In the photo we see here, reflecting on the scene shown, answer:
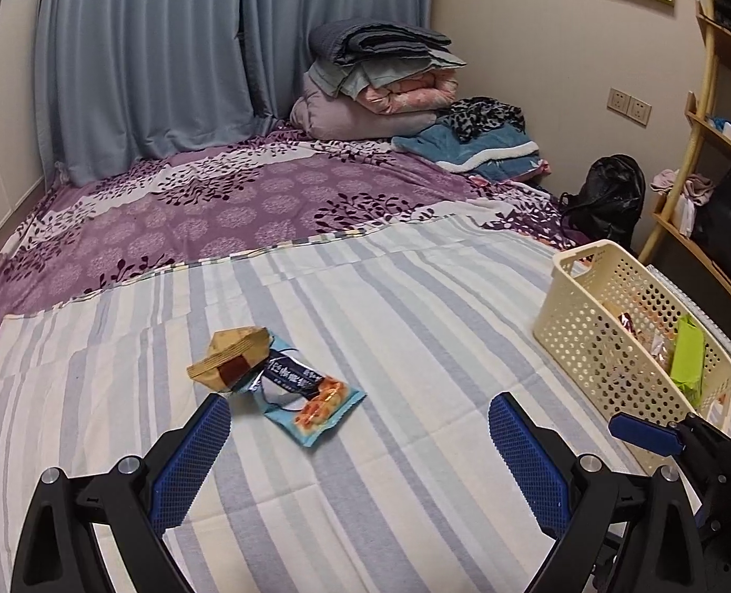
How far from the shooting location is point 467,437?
10.26 inches

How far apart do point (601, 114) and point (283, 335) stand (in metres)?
1.269

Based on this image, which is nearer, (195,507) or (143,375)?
(195,507)

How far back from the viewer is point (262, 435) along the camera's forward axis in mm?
253

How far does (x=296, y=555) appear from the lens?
0.176 metres

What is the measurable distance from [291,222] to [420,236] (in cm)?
28.7

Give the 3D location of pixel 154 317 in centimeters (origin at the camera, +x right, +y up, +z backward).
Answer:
(-32.6, -3.0, -42.3)

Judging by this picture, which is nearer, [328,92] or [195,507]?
[195,507]

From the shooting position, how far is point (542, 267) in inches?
19.58

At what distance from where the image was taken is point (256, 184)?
0.849 m

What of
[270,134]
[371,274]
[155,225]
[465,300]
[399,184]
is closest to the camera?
[465,300]

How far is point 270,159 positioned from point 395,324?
89.9 centimetres

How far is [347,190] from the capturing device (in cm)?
85.2

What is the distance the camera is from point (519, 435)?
8.3cm

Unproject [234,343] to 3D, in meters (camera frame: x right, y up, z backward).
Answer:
(-0.102, -0.036, -0.235)

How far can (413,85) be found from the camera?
110.9 cm

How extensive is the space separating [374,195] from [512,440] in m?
0.823

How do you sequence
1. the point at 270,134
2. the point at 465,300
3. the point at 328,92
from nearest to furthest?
the point at 465,300, the point at 328,92, the point at 270,134

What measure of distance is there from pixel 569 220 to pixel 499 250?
0.538 meters

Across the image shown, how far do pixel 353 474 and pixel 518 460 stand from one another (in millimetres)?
187

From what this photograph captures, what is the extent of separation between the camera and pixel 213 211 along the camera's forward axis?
71.3 cm

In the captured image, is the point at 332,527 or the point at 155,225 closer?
the point at 332,527

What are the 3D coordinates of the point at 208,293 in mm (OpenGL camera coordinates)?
(-246, 5, -467)
